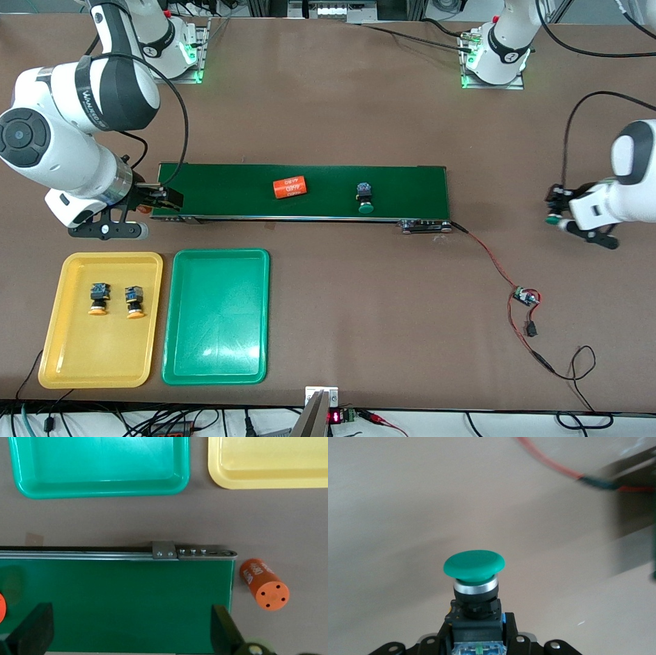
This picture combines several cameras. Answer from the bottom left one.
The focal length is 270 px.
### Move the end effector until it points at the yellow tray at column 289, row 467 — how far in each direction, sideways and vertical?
right: 21.7cm, up: 10.0cm

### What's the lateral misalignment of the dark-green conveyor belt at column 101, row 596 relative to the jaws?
left: 5.7cm

